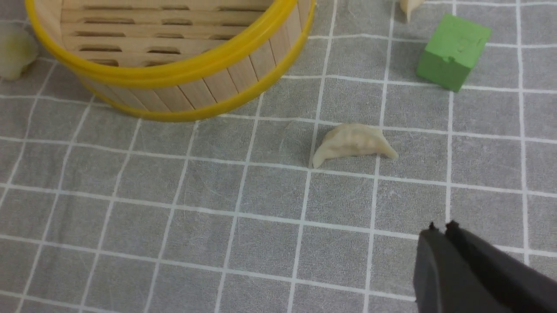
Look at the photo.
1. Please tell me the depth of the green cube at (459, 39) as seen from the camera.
Approx. 27.3 centimeters
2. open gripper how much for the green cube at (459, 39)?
Approx. 3.4 centimeters
